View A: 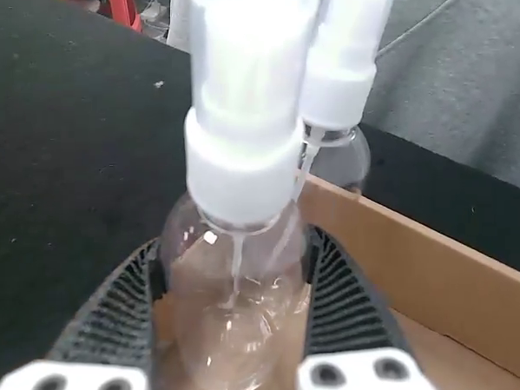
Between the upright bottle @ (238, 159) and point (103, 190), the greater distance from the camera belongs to point (103, 190).
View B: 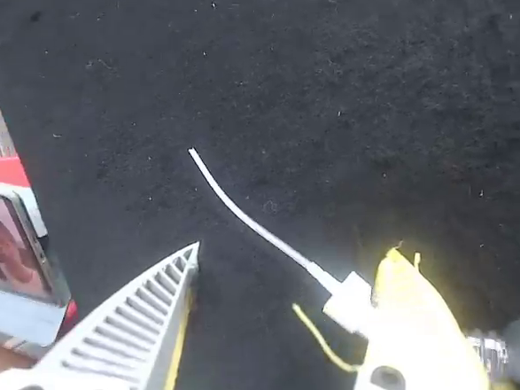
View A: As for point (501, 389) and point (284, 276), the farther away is point (501, 389).
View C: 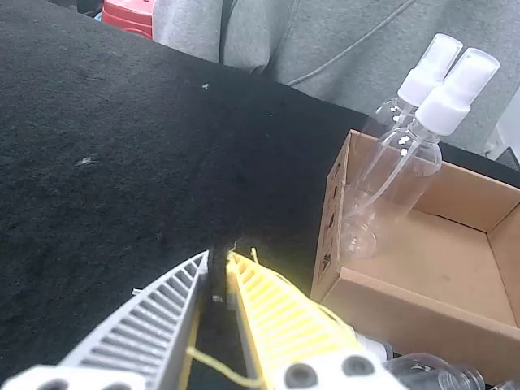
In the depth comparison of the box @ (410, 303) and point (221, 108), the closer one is the box @ (410, 303).
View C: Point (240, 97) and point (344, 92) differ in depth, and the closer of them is point (240, 97).
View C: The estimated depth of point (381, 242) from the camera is 29.2 centimeters.
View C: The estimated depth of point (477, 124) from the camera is 61.6 centimeters.
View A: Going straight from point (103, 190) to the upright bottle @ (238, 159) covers 18.8 centimeters.
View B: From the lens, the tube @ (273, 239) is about 22.5 centimeters away.
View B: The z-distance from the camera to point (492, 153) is 21.8 centimeters.
